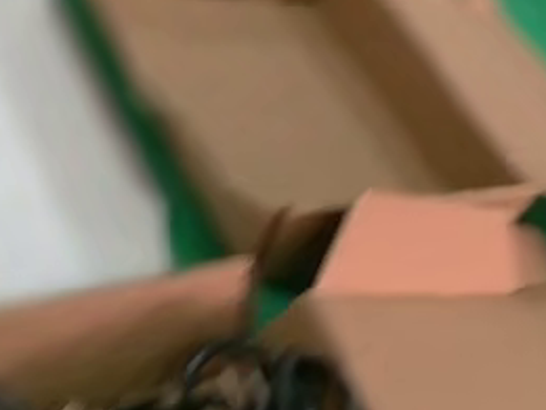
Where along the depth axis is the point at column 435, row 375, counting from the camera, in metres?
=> Approx. 0.370 m.
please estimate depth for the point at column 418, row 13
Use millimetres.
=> Approx. 593 mm.
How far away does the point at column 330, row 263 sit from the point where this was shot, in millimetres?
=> Approx. 367 mm.
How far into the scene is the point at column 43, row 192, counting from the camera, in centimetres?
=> Approx. 39.5 cm.
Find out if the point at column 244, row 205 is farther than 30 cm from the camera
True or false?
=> True.
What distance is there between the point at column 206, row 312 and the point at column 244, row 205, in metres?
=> Approx. 0.059 m.
